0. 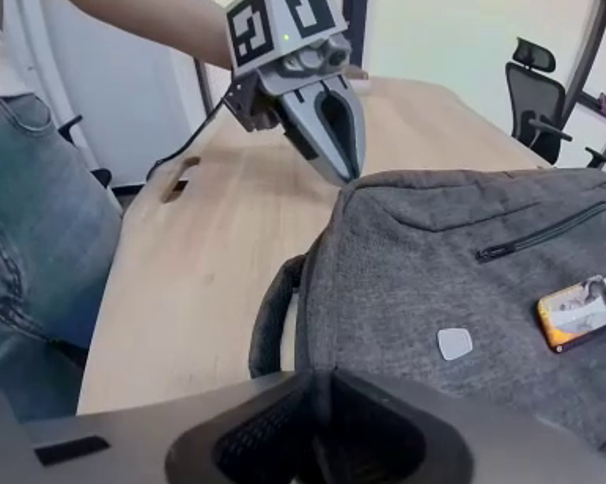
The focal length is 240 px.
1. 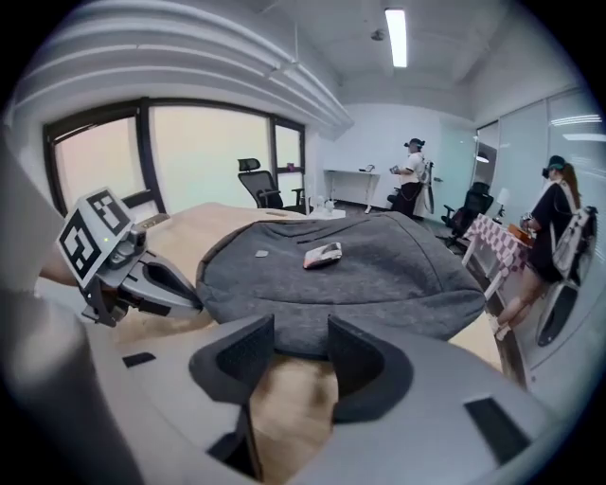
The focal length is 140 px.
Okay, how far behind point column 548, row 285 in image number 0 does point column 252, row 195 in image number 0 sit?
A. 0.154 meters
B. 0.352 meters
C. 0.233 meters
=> A
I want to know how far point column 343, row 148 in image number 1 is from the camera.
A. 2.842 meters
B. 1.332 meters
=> A
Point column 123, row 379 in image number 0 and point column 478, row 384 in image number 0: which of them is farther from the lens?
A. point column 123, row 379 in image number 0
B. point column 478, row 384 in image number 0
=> A
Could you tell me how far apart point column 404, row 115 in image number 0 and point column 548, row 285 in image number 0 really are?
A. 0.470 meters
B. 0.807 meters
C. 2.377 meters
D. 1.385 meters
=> A
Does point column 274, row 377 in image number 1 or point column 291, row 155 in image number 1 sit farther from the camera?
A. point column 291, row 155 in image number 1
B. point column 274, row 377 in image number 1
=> A
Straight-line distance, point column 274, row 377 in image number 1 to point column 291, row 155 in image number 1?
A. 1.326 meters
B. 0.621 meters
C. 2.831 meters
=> C
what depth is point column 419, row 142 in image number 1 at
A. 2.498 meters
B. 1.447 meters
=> B
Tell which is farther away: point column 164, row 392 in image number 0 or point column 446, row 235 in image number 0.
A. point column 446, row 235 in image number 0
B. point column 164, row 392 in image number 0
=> A
